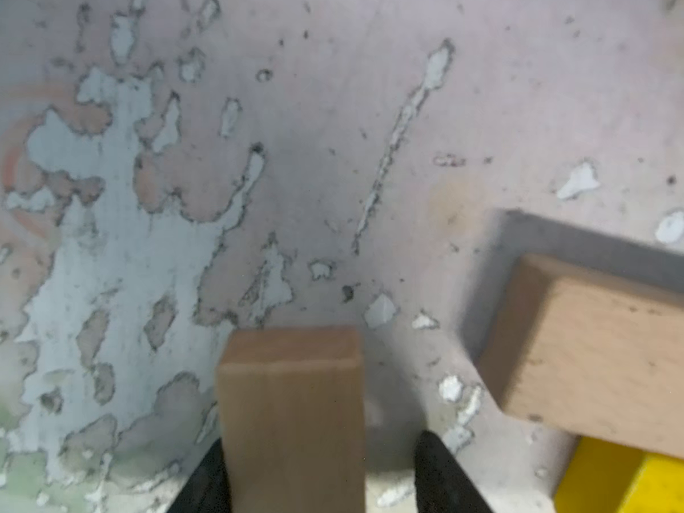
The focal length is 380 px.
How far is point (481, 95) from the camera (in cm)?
7.3
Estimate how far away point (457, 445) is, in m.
0.09
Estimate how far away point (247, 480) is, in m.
0.08
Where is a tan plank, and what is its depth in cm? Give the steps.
Pixel: (290, 389)
Edges: (221, 436), (365, 432)
Apparent size = √((365 - 221)² + (436 - 432)²) = 144 px
Actual size ≈ 2.8 cm
Depth = focal length · actual size / apparent size = 380 · 2.8 / 144 = 7.4 cm
